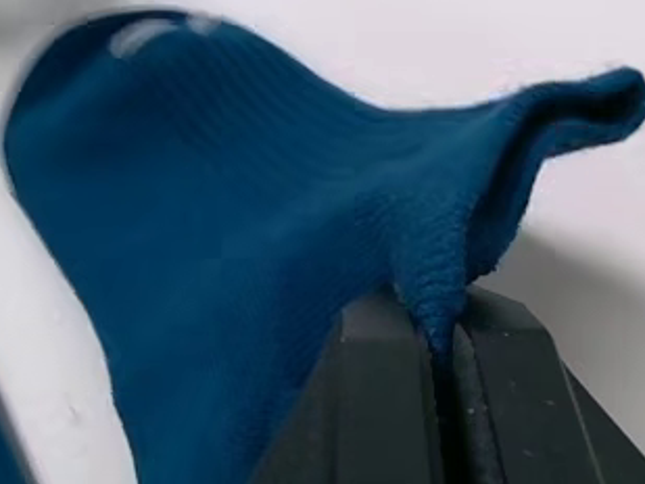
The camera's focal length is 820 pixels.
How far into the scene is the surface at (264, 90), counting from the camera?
20.0 centimeters.
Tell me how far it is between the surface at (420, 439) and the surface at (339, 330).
1.5 centimeters.
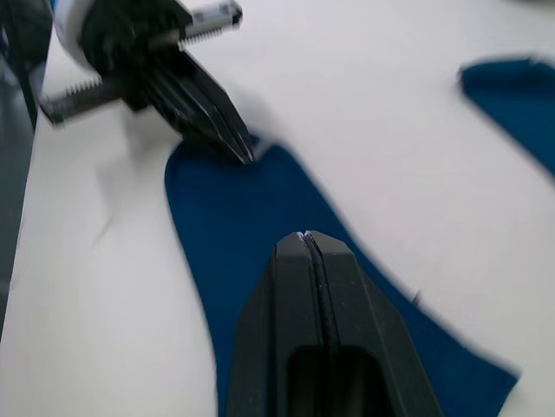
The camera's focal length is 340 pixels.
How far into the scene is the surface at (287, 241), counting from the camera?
8.7 centimeters.
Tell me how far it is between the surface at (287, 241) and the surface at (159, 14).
13.6 centimeters.
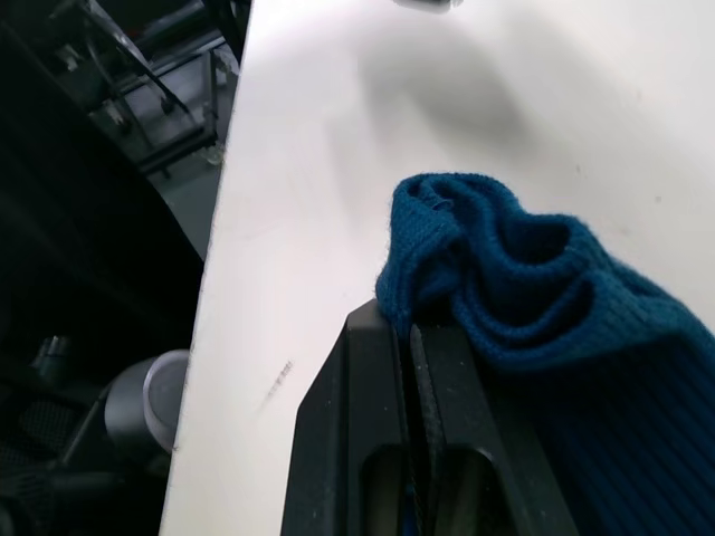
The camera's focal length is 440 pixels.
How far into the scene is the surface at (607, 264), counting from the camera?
6.4 centimeters.
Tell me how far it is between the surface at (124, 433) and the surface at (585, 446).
33.4 centimeters.
